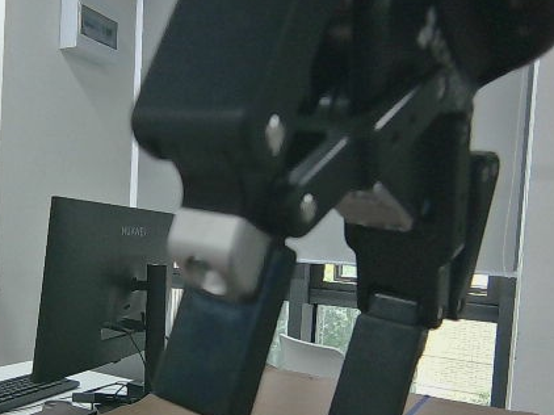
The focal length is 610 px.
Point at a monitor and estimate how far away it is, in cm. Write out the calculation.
Pixel: (95, 280)
Opposite edges: (97, 367), (115, 205)
Size in the image = √((115 − 97)² + (367 − 205)²) = 163 px
Real size ≈ 31.7 cm
Distance = focal length × real size ÷ size in the image = 610 × 31.7 ÷ 163 = 118.6 cm
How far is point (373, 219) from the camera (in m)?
0.197
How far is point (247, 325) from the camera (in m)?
0.146
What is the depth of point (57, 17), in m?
2.557
